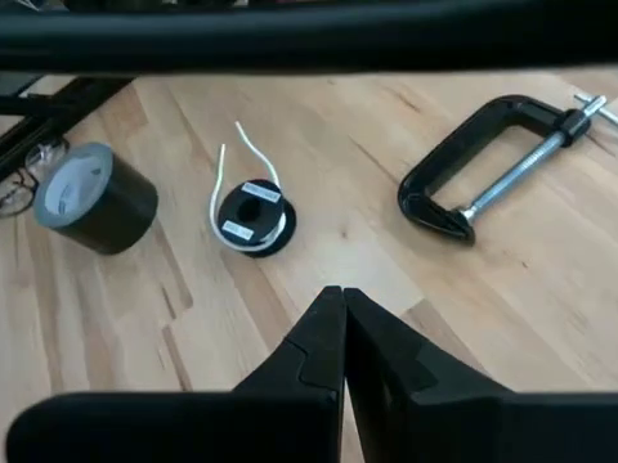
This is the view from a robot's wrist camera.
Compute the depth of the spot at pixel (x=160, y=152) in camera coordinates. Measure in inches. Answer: About 20.5 in.
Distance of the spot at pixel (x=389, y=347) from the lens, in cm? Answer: About 7.1 cm.
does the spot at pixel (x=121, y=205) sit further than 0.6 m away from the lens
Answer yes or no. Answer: No.
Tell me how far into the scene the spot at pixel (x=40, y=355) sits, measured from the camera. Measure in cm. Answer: About 44.1 cm.
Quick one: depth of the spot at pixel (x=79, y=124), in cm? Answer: About 61.3 cm.
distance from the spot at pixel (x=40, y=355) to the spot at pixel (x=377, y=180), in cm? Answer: About 40.1 cm.
